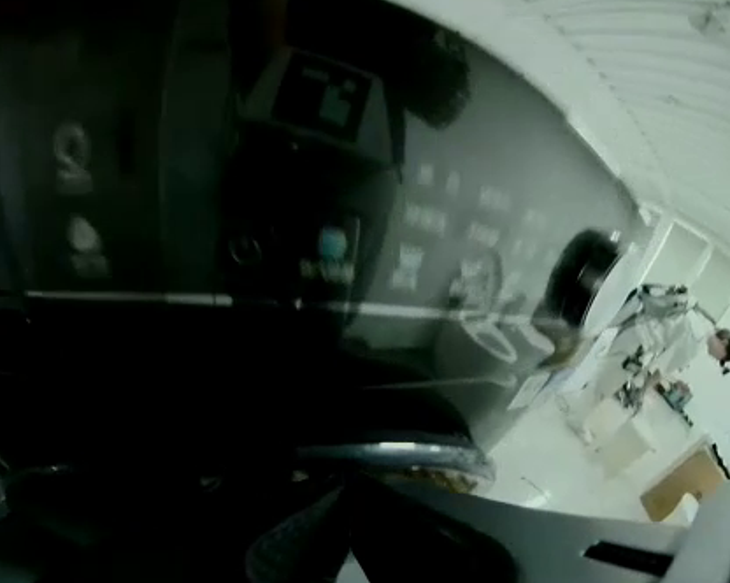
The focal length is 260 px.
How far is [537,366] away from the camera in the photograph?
176 mm

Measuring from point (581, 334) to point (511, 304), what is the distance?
0.115 m

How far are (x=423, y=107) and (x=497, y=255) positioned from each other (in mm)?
64

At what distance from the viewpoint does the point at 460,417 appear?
171 millimetres

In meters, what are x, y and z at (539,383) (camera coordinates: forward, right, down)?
(0.195, 0.149, 0.071)

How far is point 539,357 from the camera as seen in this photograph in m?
0.169

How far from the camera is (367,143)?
7.4cm

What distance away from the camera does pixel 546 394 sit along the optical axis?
21.9 centimetres

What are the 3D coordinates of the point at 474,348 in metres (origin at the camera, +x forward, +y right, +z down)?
(0.136, 0.059, 0.029)

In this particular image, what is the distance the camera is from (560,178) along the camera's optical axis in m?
0.101

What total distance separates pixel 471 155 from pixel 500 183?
1.8cm

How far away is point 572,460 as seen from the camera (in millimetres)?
1337

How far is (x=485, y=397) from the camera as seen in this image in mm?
168

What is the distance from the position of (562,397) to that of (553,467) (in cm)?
76.6

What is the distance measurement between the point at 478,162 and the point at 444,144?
0.014 m

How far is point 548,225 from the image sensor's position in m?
0.111

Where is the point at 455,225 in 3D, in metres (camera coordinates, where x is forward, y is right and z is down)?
(0.094, 0.032, -0.024)
